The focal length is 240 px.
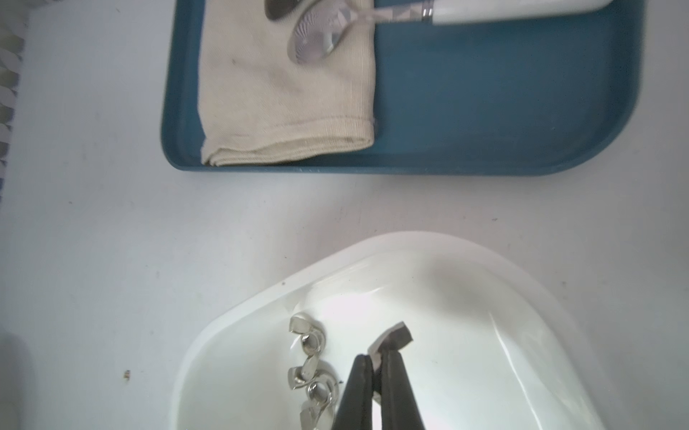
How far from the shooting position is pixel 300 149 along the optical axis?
141 millimetres

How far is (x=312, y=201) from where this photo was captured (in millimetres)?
162

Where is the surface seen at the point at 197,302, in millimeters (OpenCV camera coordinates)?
(-122, 61, 192)

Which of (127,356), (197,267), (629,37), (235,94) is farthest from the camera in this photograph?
(127,356)

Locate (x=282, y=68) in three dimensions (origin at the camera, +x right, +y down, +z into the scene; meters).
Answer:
(-0.044, -0.090, 0.152)

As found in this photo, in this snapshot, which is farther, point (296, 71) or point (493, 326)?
point (296, 71)

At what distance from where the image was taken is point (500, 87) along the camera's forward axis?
0.124 meters

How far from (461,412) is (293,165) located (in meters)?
0.159

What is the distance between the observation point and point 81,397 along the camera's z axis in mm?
236

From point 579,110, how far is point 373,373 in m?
0.142

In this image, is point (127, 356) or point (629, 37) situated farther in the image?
point (127, 356)

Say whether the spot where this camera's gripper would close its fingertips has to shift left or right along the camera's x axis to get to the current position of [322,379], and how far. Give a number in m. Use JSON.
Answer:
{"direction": "left", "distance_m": 0.023}

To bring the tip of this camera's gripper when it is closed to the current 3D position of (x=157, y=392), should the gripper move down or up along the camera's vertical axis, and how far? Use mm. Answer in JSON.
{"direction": "down", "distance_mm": 83}

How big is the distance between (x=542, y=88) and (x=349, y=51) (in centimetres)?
10.0

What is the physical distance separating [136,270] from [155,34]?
0.210 metres

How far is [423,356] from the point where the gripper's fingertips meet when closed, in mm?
52

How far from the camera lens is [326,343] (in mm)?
151

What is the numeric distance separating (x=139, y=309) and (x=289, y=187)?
0.593 ft

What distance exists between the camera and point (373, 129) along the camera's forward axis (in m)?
0.130

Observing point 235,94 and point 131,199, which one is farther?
point 131,199

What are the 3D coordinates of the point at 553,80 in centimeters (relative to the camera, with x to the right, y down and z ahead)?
(9.7, -6.3, 11.7)

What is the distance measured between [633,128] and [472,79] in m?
0.073

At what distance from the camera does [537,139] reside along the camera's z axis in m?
0.118

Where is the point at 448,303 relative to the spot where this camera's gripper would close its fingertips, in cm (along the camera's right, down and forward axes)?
(4.7, -1.0, 3.4)

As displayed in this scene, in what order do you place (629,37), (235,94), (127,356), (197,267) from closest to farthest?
(629,37) < (235,94) < (197,267) < (127,356)

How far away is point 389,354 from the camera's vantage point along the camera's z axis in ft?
0.283

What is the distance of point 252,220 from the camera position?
7.01 inches
